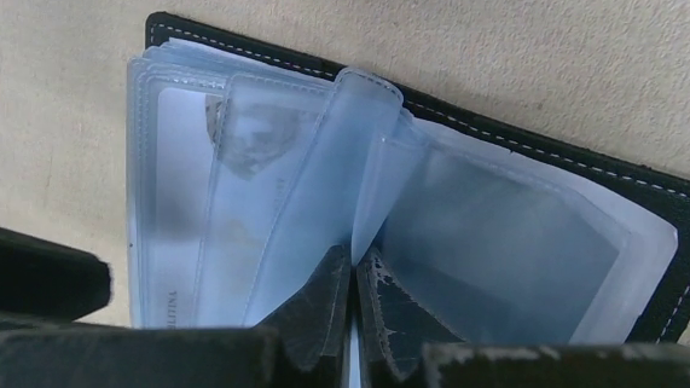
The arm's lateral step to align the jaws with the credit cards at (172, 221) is 5.3 centimetres to the left.
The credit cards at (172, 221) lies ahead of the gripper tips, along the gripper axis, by 1.1 centimetres.
